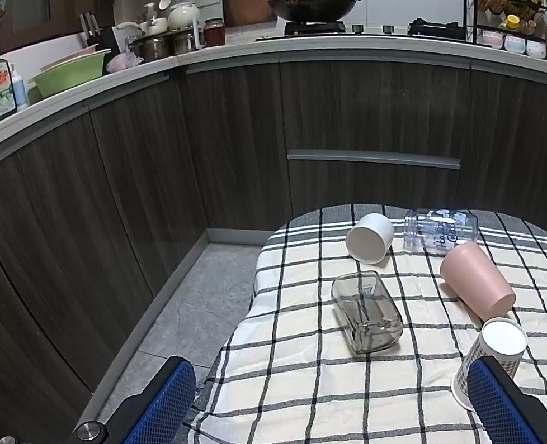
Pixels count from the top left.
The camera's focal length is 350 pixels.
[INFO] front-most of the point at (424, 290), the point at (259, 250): The point at (424, 290)
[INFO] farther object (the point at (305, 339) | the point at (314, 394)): The point at (305, 339)
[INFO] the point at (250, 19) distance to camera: 149cm
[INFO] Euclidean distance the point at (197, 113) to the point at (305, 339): 103cm
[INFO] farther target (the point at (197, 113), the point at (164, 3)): The point at (164, 3)
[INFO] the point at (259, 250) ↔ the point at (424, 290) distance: 104cm
